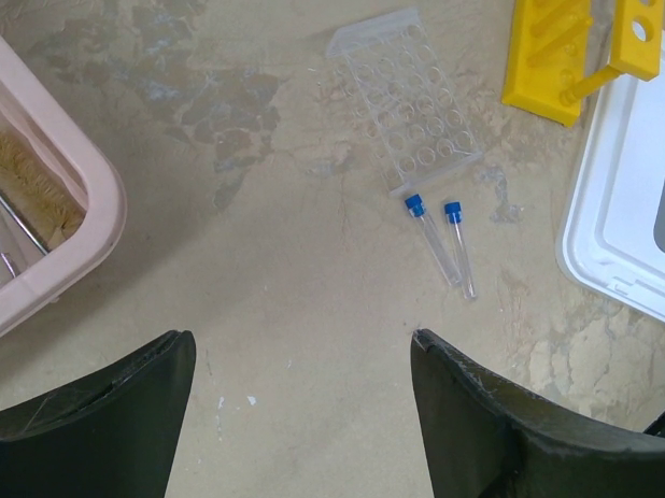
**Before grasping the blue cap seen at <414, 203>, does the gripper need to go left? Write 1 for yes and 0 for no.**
0

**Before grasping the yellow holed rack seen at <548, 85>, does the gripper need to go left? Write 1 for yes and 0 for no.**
0

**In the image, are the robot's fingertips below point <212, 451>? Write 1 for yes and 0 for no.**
0.

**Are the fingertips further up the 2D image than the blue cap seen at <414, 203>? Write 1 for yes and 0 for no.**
0.

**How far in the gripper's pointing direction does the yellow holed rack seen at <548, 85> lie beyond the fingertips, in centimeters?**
Around 32.4 cm forward.

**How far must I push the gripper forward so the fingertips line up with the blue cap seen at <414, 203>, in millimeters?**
Looks like 208 mm.

